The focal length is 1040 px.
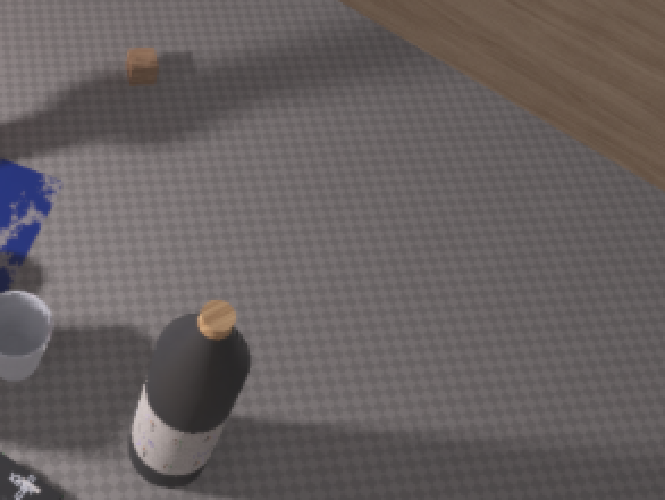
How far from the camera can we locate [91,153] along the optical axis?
132.6 centimetres

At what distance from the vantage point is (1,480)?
104.9cm

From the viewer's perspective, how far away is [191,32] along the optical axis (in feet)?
4.864

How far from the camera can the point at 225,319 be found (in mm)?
895

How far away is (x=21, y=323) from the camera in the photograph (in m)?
1.142

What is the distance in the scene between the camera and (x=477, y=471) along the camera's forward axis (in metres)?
1.240

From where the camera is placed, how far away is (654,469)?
4.281ft
